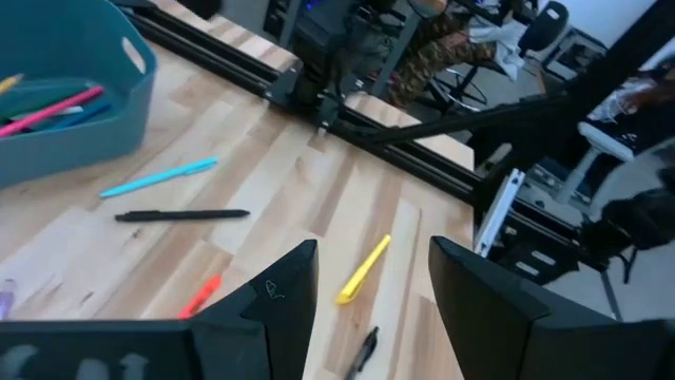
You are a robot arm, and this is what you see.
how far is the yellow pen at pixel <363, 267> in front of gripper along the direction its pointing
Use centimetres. 28.8
